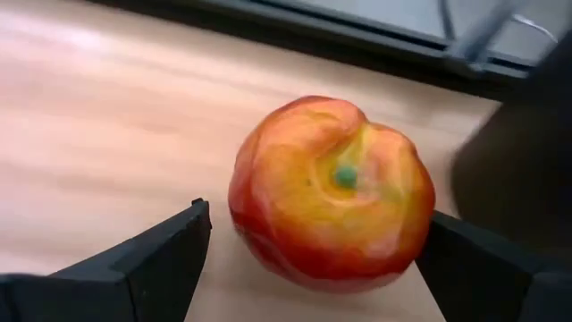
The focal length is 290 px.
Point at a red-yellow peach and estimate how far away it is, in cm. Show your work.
Location: (332, 191)
Opposite edges: (284, 276), (376, 123)
Size in pixels = √((376 − 284)² + (276 − 123)²) = 179 px
True size ≈ 4.8 cm
Distance from the camera = focal length × true size / size in pixels = 290 × 4.8 / 179 = 7.8 cm
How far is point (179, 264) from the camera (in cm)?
8.0
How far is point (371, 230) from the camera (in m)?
0.068
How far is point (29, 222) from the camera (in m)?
0.103
